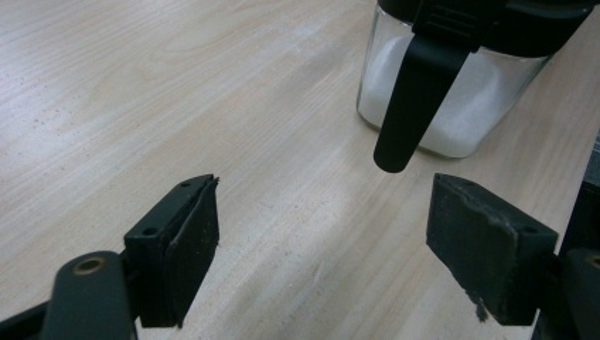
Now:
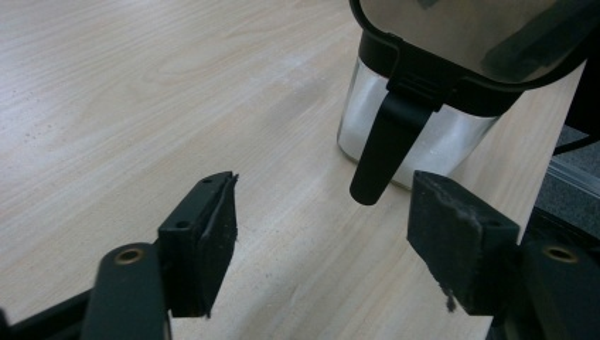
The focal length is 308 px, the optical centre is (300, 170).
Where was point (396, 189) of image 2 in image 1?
[425, 156]
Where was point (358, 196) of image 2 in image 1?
[383, 162]
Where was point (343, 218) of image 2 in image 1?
[367, 190]
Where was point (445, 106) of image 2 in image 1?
[482, 49]
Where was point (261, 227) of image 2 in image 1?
[278, 203]
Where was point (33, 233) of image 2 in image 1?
[44, 217]
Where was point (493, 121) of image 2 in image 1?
[542, 63]
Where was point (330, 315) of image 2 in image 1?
[358, 294]
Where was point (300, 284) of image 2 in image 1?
[323, 261]
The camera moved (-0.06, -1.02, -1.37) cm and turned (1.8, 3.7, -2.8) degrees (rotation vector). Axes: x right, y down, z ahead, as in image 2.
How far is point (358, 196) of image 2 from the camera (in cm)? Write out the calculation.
In image 1: (383, 162)
Lens distortion: small
Corrected for the turn = (383, 162) rotated by (-1.8, -3.7, 2.8) degrees = (362, 175)
Parallax in y = 175 - 196 = -21 px
Pixels from centre = 175 - 170 = 5 px
Depth = (focal length * move down - pixels from centre * move ahead) / parallax = (308 * (-1.02) - 5 * (-1.37)) / (-21) = (-314.16 - (-6.85)) / (-21) = -307.31 / (-21) = 14.6 cm
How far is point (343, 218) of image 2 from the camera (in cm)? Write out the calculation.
In image 1: (367, 190)
Lens distortion: small
Corrected for the turn = (367, 190) rotated by (-1.8, -3.7, 2.8) degrees = (345, 202)
Parallax in y = 202 - 218 = -16 px
Pixels from centre = 202 - 170 = 32 px
Depth = (focal length * move down - pixels from centre * move ahead) / parallax = (308 * (-1.02) - 32 * (-1.37)) / (-16) = (-314.16 - (-43.84)) / (-16) = -270.32 / (-16) = 16.9 cm
